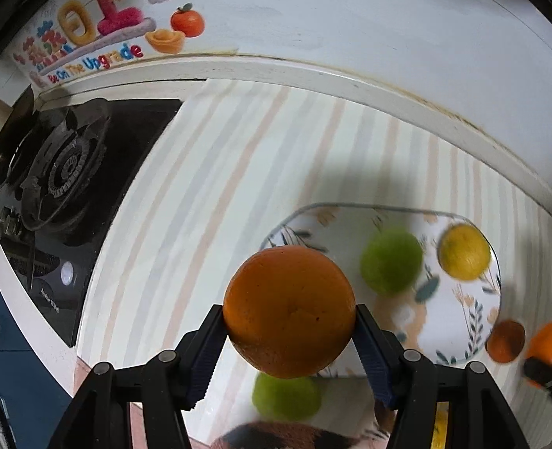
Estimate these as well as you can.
(1) distance the point at column 411, row 177 and the floral tray at column 461, row 331
Use a full sentence.
Solution: The segment joining the point at column 411, row 177 and the floral tray at column 461, row 331 has a length of 7.5 inches.
(2) Depth estimate for the striped counter at column 207, row 183, please. Use a full sentence.
Solution: The striped counter at column 207, row 183 appears at a camera distance of 10.7 inches.
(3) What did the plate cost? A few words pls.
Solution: Can't tell from the photo.
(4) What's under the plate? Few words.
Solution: A striped surface.
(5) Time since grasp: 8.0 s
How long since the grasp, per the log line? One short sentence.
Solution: It's been 8.0 s since the grasp.
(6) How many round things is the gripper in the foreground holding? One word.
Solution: One
